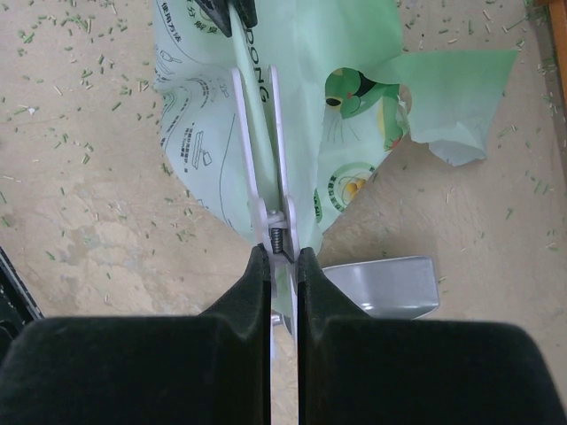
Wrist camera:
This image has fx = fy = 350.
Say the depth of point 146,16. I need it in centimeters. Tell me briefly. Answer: The distance between the lens and point 146,16 is 28.6 cm.
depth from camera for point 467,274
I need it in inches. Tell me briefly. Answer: Point 467,274 appears at a camera distance of 13.2 in.
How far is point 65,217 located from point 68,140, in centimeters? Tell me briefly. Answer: A string stretched from point 65,217 to point 68,140 would measure 7.4 cm.
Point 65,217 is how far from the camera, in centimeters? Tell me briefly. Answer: The estimated depth of point 65,217 from the camera is 33.0 cm.
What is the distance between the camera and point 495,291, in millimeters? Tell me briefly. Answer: In this image, the depth of point 495,291 is roughly 338 mm.
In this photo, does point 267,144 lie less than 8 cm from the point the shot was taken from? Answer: no
